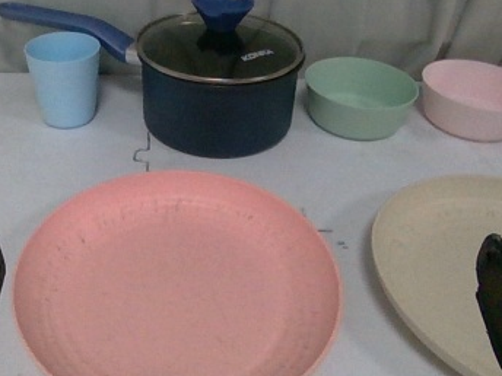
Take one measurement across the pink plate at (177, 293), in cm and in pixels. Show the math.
True span ≈ 22.1 cm
Opposite edges: (13, 298), (340, 298)
Span in pixels = 340 - 13 = 327 px
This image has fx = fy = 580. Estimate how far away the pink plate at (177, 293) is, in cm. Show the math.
Depth = focal length * true span / span in pixels = 580 * 22.1 / 327 = 39.2 cm
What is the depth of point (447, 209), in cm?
48.8
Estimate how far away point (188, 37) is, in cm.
58.6
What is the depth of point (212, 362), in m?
0.378
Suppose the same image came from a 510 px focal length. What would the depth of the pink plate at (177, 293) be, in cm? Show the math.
Depth = focal length * true span / span in pixels = 510 * 22.1 / 327 = 34.5 cm
